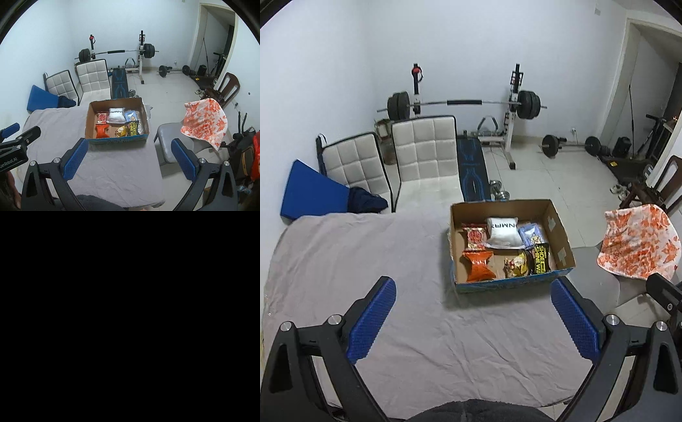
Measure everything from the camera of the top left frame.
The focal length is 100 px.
distance from camera to the white pouch at (x=116, y=115)?
A. 35.9cm
B. 61.2cm
Answer: B
I need the actual distance from the grey cloth at (x=54, y=122) to the open cardboard box at (x=88, y=120), not the on-screen one.
A. 38.8cm
B. 18.9cm
C. 9.2cm
Answer: A
how far away is the red packet at (x=102, y=117) from the camera in this shot
A. 661.8cm
B. 137.9cm
C. 63.0cm
D. 302.1cm
Answer: C
Estimate the camera's range to the spot at pixel (x=184, y=158).
A. 7.8cm
B. 4.4cm
Answer: A
Depth-wise, which is further back, the open cardboard box at (x=88, y=120) or the grey cloth at (x=54, y=122)?
A. the grey cloth
B. the open cardboard box
Answer: A
